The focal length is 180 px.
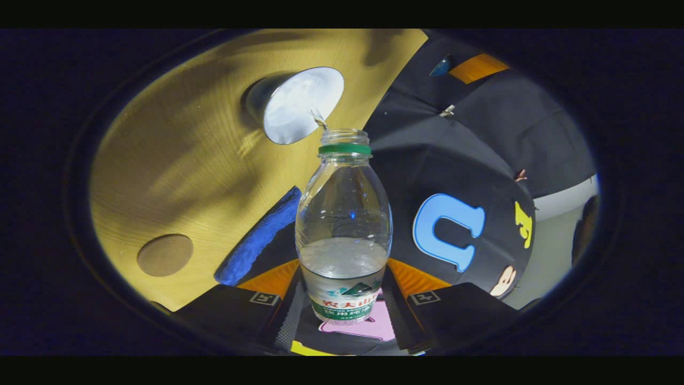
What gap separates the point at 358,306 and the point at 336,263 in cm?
4.8

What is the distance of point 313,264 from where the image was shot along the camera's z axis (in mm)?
105

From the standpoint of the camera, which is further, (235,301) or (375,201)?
(375,201)

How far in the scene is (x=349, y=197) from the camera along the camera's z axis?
0.316ft

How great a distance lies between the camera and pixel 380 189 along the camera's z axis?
0.104 metres

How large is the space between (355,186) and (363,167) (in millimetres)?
15

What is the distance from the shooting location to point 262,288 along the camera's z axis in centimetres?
9.4

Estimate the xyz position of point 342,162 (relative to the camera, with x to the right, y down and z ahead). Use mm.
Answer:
(3, -31, 99)

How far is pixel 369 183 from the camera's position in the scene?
100 millimetres

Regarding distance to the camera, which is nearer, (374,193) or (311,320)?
(374,193)

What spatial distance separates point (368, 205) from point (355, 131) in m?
0.051

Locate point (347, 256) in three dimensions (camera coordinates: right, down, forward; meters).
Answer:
(0.006, 0.031, 0.099)

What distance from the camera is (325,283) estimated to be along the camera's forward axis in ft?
0.343

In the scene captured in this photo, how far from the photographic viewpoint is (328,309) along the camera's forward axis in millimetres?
113

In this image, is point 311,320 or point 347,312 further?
point 311,320

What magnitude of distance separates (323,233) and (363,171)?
0.154 feet

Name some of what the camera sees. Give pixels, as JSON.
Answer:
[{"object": "teacup", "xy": [298, 104]}, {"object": "folded blue towel", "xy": [258, 238]}, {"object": "clear water bottle", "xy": [343, 224]}, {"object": "round brown coaster", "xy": [164, 254]}]

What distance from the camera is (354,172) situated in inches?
3.89
